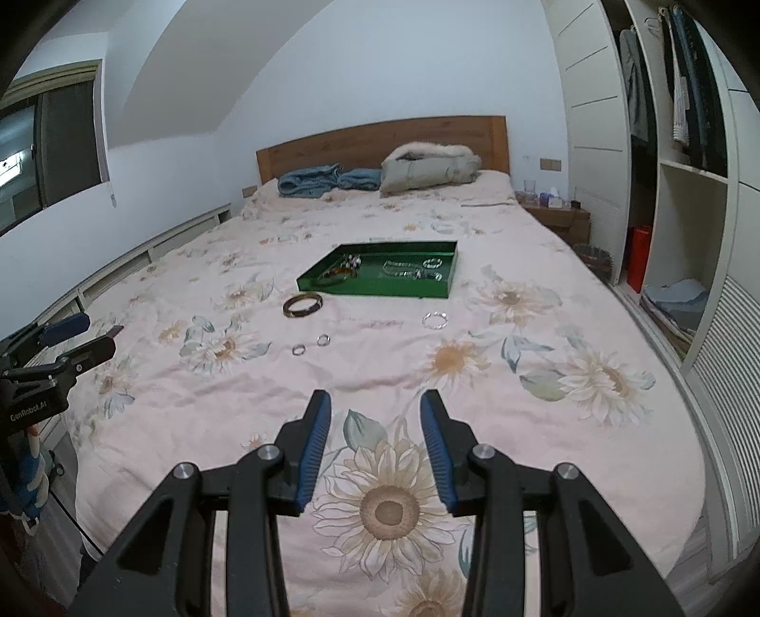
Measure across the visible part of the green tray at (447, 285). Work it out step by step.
Physical size ≈ 31.4 cm
Edge pixels: (308, 269), (454, 269)
Size in the image = 454 − 308 = 146 px
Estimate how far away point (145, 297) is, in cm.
75.8
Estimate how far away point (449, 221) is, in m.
0.929
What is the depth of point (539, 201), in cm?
151.8
